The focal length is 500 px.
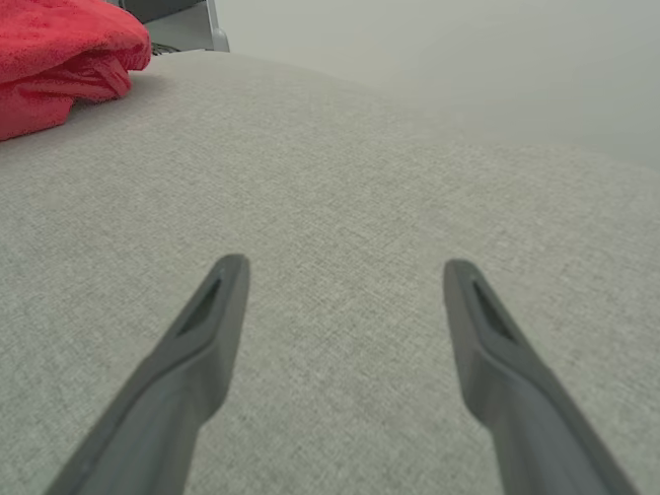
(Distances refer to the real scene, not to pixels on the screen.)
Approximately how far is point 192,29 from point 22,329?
1.98 meters

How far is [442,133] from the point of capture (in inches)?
13.31

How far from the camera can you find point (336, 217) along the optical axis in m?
0.24

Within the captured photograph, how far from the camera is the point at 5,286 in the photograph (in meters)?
0.22

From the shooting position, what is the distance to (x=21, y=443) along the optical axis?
6.20 inches

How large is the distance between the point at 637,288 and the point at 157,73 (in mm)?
427

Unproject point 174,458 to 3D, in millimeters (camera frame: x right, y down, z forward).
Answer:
(-22, 30, 72)

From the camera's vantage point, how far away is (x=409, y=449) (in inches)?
5.69

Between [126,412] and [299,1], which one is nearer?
[126,412]

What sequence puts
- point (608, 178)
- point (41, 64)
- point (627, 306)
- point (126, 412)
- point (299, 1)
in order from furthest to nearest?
1. point (299, 1)
2. point (41, 64)
3. point (608, 178)
4. point (627, 306)
5. point (126, 412)

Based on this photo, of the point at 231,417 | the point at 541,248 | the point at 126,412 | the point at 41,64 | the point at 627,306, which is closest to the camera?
the point at 126,412

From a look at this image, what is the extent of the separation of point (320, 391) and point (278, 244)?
3.26 inches

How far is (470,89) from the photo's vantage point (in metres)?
0.66

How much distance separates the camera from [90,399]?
0.17m

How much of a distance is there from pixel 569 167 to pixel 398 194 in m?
0.11

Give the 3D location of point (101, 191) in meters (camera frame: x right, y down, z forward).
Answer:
(-0.124, -0.031, 0.274)

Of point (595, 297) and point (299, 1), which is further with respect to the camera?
point (299, 1)

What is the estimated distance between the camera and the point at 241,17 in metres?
0.95

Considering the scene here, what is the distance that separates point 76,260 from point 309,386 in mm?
131

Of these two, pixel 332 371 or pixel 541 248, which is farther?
pixel 541 248

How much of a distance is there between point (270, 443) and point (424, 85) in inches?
25.83

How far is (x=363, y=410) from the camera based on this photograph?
15.6 cm

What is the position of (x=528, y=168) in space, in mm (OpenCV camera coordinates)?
(117, -47, 288)
